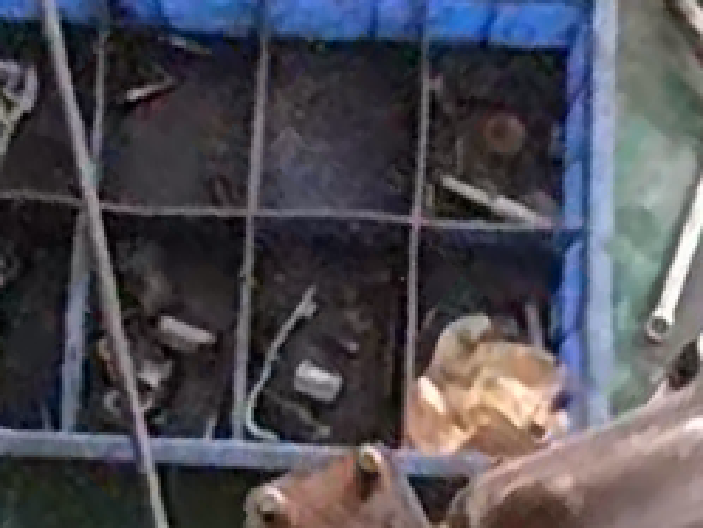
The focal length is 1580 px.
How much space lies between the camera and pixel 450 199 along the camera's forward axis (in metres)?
1.066

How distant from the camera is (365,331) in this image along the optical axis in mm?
1045

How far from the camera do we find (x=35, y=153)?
102.9cm

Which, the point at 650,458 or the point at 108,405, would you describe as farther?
the point at 108,405

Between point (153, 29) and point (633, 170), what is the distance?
34.5 centimetres

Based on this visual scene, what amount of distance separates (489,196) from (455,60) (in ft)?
0.309

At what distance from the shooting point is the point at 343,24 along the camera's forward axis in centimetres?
105.1

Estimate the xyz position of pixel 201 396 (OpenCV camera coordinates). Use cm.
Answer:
(-9.7, 8.6, 102.8)

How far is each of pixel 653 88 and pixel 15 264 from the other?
1.494ft

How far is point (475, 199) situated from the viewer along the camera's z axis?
1.072 meters

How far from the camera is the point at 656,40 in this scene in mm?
1119

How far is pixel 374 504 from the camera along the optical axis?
55.2 centimetres

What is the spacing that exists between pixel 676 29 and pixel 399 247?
0.259 m

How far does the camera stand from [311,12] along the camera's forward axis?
41.15 inches

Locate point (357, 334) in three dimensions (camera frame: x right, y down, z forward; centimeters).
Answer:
(0.4, 4.7, 104.4)

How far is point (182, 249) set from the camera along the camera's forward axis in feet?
3.374

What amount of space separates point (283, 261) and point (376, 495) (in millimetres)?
495

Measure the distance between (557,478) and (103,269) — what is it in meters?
0.615

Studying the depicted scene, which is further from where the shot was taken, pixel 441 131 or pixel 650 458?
pixel 441 131

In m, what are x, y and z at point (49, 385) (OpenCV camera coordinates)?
(-0.194, 0.078, 1.011)

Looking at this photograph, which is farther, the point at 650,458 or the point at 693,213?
the point at 693,213
